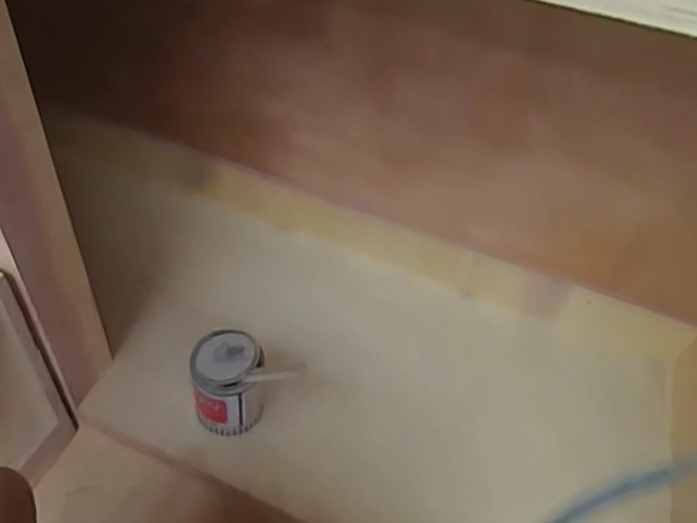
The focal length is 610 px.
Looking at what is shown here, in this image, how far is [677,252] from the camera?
3.332 feet

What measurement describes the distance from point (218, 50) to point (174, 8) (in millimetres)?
107

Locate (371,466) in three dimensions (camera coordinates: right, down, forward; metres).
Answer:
(0.036, 0.350, 1.085)

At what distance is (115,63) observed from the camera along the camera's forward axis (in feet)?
4.00

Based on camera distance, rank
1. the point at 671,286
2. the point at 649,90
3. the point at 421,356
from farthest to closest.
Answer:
the point at 421,356 → the point at 671,286 → the point at 649,90

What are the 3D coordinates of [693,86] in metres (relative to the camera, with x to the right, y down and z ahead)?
(0.482, -0.247, 0.884)

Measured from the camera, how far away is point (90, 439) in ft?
3.21

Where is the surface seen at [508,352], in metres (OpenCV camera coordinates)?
(0.287, 0.162, 1.147)

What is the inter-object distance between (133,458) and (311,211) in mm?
568

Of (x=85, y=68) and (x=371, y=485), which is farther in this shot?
(x=85, y=68)

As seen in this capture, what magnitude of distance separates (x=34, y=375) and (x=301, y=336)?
19.47 inches

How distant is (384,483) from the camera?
3.508 feet

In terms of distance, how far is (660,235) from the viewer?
1023mm

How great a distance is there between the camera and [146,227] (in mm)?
1322

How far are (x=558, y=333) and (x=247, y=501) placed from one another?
2.003 feet

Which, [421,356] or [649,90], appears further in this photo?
[421,356]

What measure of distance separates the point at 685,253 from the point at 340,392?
2.025 feet

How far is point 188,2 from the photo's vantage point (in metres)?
1.04

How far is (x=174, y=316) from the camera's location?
1244 mm

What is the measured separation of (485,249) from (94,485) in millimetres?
786

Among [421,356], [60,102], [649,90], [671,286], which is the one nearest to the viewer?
[649,90]

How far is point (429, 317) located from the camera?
47.12 inches

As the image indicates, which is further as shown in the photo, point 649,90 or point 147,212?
point 147,212
